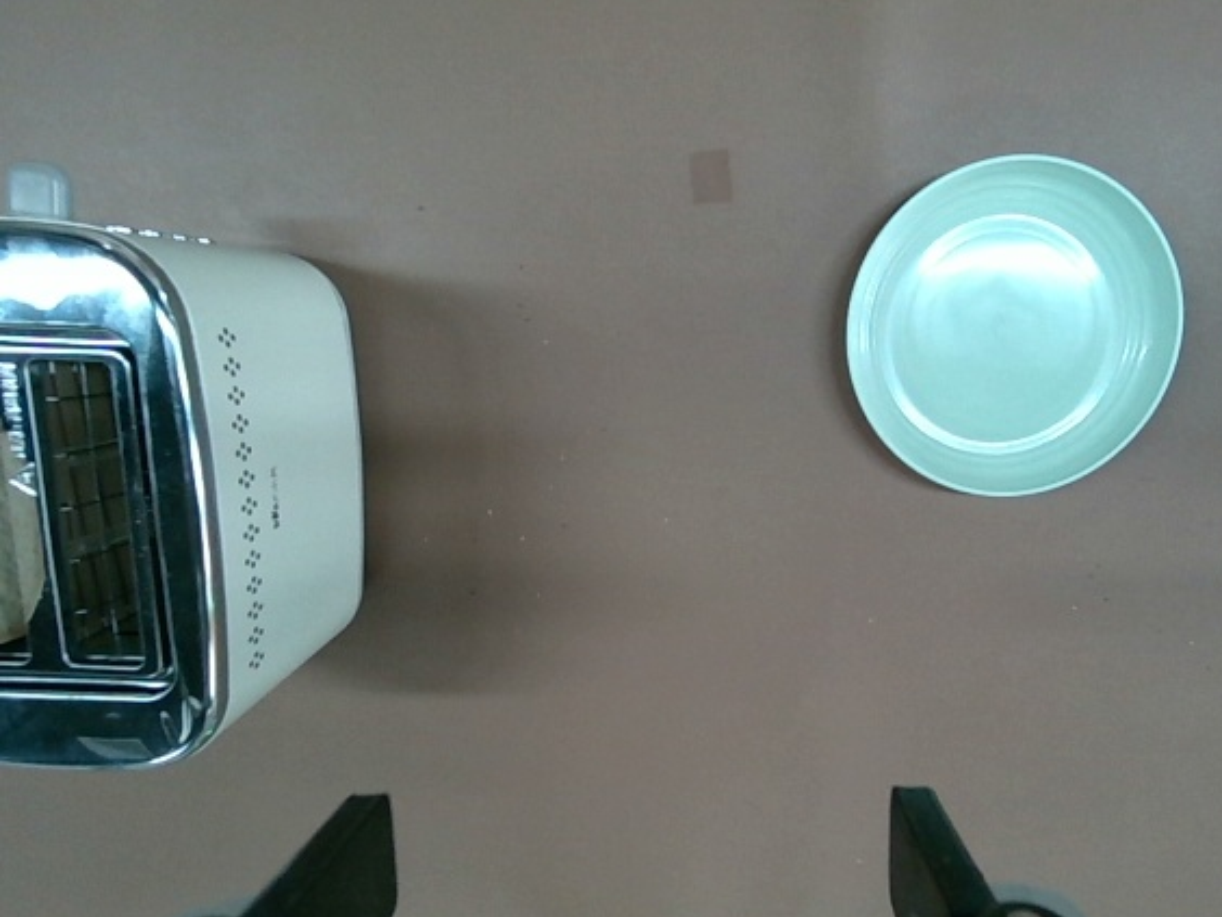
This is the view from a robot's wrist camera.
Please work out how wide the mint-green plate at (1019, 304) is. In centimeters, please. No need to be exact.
20 cm.
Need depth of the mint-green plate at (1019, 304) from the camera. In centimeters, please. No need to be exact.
51 cm.
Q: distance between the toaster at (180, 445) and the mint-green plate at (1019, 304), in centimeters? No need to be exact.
45 cm.
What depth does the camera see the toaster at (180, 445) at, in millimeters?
357 mm.
